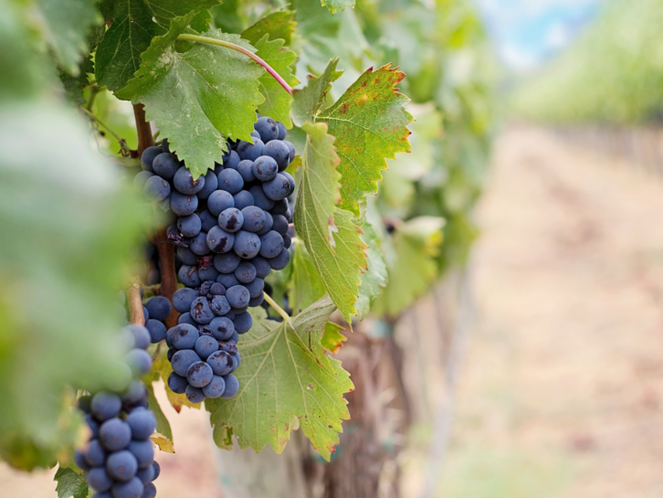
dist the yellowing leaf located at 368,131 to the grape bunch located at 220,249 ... 113 millimetres
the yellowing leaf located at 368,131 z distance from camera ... 540 millimetres
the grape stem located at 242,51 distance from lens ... 519 millimetres
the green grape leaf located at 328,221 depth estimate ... 496 millimetres
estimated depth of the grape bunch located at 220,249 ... 499 millimetres
